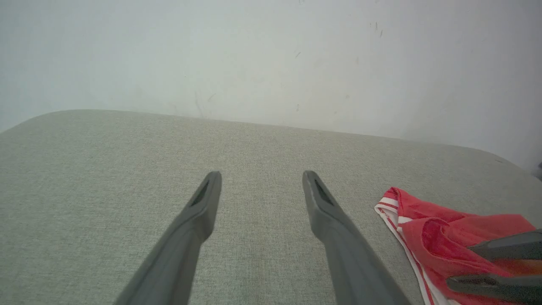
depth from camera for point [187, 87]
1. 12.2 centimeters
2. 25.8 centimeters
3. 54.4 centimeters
3. 54.4 centimeters

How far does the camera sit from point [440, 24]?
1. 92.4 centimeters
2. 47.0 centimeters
2. 47.0 centimeters

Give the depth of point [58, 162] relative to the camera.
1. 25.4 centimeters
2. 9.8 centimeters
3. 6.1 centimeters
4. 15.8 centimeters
1. 25.4 centimeters

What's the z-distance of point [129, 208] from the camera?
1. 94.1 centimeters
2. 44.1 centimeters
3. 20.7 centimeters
3. 20.7 centimeters

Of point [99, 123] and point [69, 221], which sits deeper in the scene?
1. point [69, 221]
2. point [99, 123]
2. point [99, 123]

